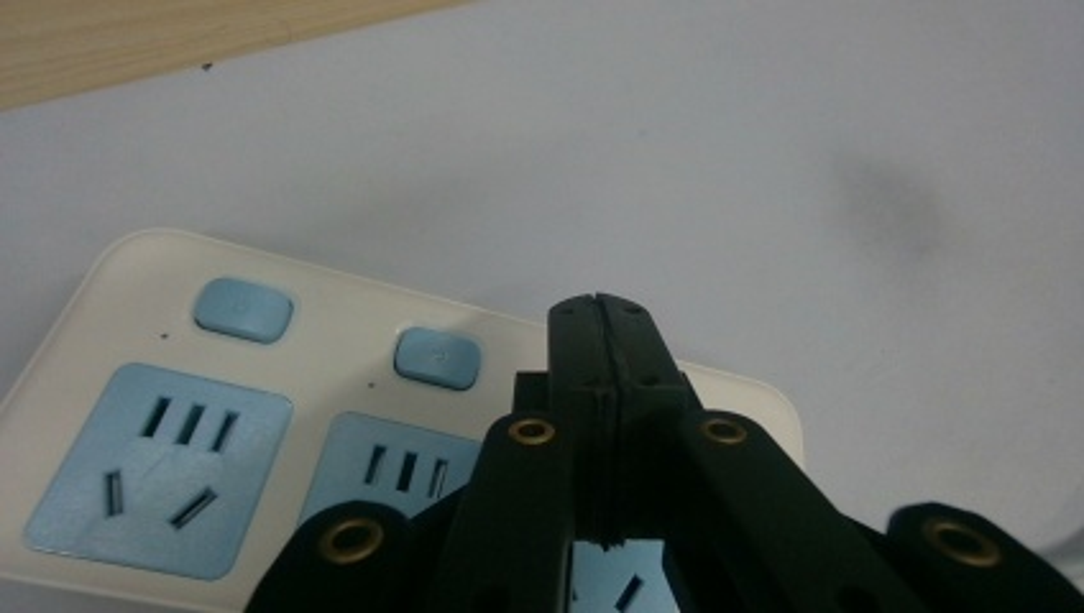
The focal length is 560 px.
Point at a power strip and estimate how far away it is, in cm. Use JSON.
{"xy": [249, 389], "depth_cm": 11.2}
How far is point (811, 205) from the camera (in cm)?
21.7
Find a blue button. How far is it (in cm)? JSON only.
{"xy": [241, 310], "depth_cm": 11.7}
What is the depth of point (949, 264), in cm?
22.3
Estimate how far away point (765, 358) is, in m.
0.182
